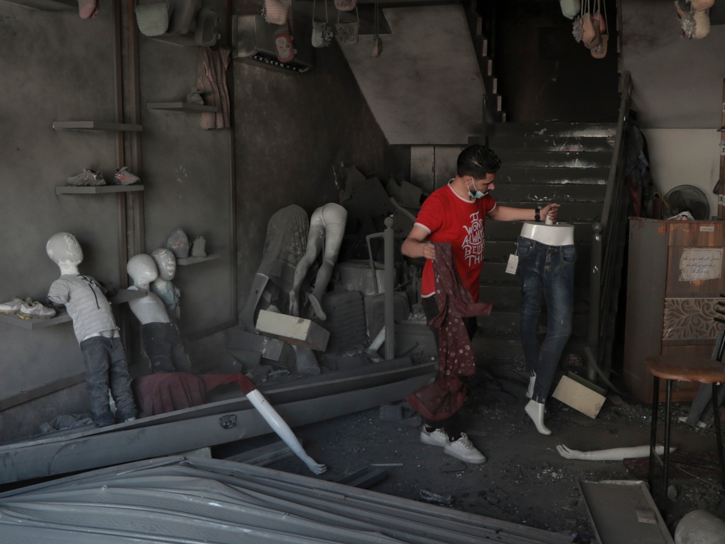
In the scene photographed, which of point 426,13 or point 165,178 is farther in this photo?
point 426,13

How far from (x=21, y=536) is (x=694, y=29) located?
3.61 m

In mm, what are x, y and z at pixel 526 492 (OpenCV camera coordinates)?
(842, 1130, 3958)

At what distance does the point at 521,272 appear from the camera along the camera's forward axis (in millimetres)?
4860

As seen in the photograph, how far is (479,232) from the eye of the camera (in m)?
4.49

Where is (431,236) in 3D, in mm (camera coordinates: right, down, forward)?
(384, -194, 4386)

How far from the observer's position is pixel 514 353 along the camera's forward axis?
6.32 metres

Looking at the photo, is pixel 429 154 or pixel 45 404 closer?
pixel 45 404

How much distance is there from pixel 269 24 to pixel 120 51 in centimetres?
171

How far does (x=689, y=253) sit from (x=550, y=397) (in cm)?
136

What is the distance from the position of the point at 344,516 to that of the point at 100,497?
0.90 metres

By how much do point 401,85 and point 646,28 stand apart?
2.74 m

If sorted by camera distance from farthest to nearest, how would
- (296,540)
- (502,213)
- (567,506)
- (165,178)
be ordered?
(165,178), (502,213), (567,506), (296,540)

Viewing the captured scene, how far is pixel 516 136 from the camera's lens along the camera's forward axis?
8.29 meters

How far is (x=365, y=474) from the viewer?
4.12 metres

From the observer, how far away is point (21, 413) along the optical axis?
471cm

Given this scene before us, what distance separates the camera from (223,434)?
14.1 ft

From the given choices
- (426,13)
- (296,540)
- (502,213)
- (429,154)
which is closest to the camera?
(296,540)

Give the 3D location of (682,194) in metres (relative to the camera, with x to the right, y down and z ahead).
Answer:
(3.42, -0.83, 8.29)

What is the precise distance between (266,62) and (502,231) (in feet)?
8.54

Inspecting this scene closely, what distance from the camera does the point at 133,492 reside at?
2.97 meters

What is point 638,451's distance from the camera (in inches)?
172
